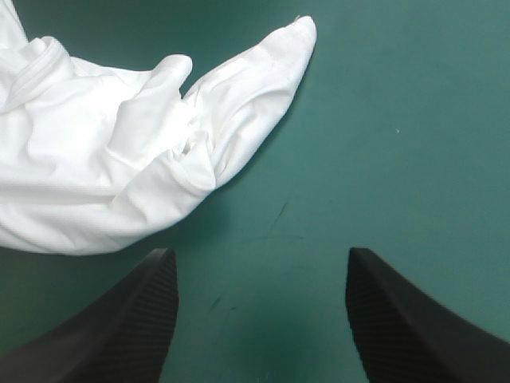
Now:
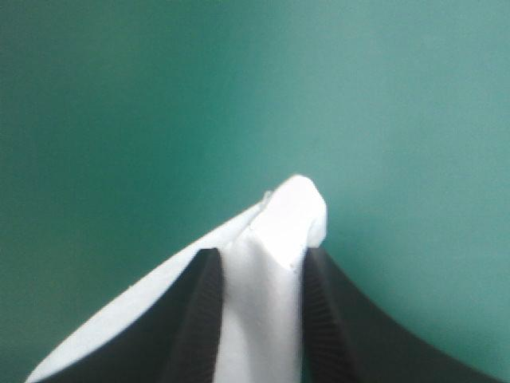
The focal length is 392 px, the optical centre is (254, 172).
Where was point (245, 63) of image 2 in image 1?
out of view
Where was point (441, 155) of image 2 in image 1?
[357, 21]
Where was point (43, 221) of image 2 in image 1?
[205, 33]
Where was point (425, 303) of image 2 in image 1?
[348, 62]
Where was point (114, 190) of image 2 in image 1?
[235, 25]
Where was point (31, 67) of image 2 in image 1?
out of view
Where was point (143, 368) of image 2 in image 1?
on the gripper
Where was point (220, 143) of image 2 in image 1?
[278, 12]
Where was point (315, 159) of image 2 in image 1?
[313, 19]
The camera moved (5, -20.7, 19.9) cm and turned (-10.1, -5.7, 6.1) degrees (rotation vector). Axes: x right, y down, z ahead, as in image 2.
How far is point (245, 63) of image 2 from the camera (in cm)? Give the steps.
Same point in image 1: out of view, so can't triangulate
Depth ≈ 14.4 cm
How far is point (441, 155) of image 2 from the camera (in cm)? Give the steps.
Same point in image 1: (357, 21)
Lens distortion: small
Corrected for the turn = (357, 21) rotated by (10.1, 5.7, -6.1) degrees = (389, -86)
Parallax in y = -86 - 155 = -241 px
Pixels from centre = -86 - 172 = -258 px
Depth = (focal length · move down - pixels from centre · move ahead) / parallax = (392 · (-20.7) - (-258) · 19.9) / (-241) = (-8114.4 - (-5134.2)) / (-241) = -2980.2 / (-241) = 12.4 cm
